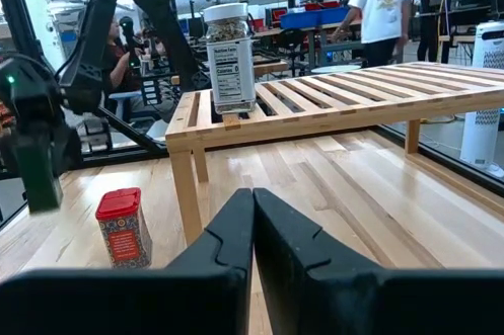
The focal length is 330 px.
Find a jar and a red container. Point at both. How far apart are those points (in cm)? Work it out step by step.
Jar: at (225, 16), depth ≈ 33.8 cm
Red container: at (119, 213), depth ≈ 36.5 cm
Gap across the image ≈ 23.7 cm
Depth gap = 36.5 - 33.8 = 2.7 cm
Straight-line distance = √(gap across the image² + depth gap²) = √(23.7² + 2.7²) = 23.9 cm
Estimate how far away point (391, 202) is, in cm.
45.4
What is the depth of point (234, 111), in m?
0.373
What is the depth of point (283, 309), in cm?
7.3
